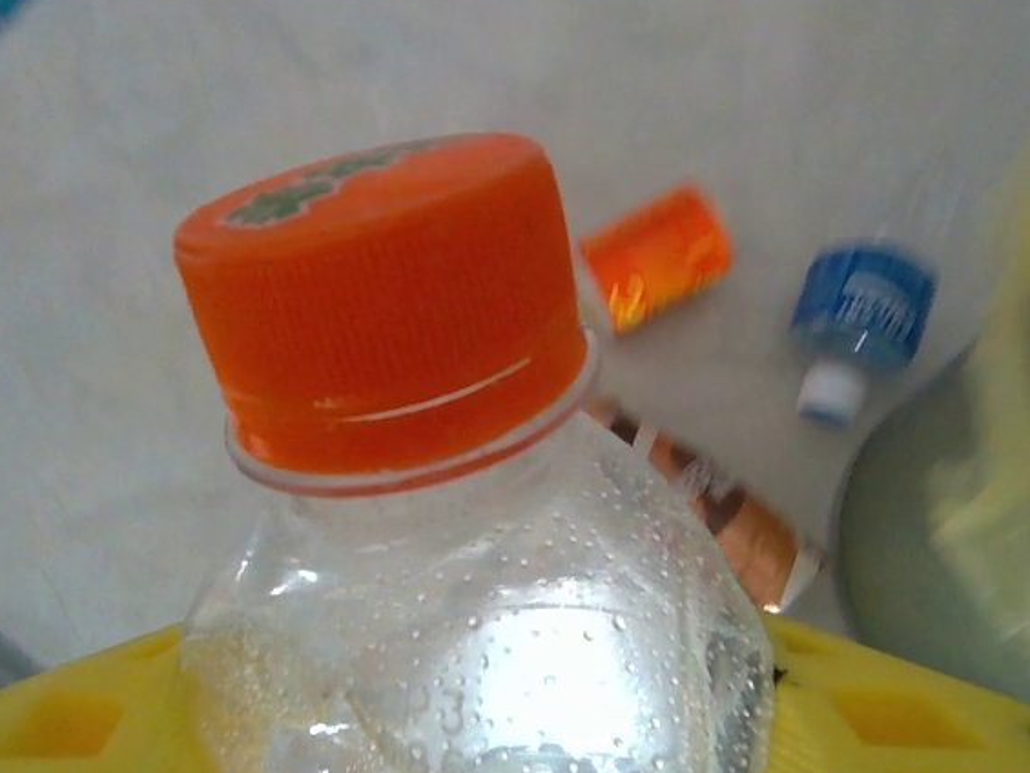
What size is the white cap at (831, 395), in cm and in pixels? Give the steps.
True size ≈ 3.2 cm
Edge pixels: (823, 422), (842, 363)
Size in pixels = √((842 - 823)² + (422 - 363)²) = 62 px
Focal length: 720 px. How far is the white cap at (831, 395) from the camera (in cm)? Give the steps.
Depth = focal length × true size / size in pixels = 720 × 3.2 / 62 = 37.2 cm
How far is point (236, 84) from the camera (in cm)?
54.6
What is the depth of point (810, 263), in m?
0.437
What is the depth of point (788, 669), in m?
0.074
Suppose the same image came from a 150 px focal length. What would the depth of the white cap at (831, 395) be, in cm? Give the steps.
Depth = focal length × true size / size in pixels = 150 × 3.2 / 62 = 7.7 cm
